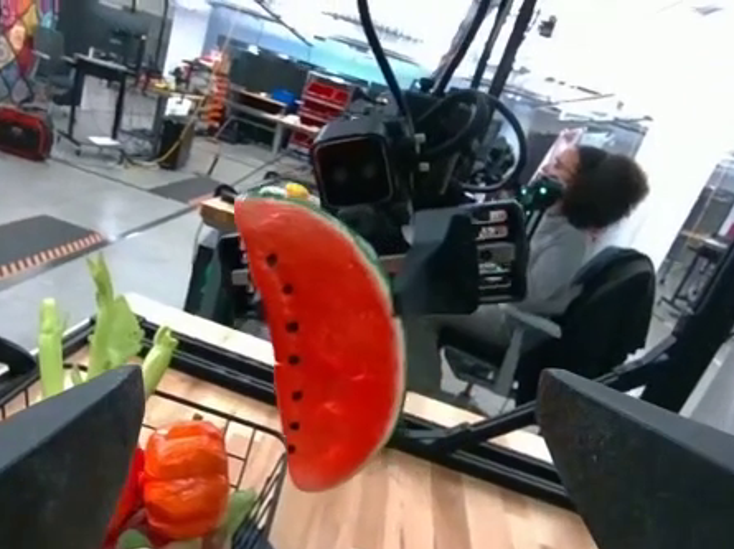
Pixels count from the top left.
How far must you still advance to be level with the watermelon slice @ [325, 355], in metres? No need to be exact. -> 0.14 meters
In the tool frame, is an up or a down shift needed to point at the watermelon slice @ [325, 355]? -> down
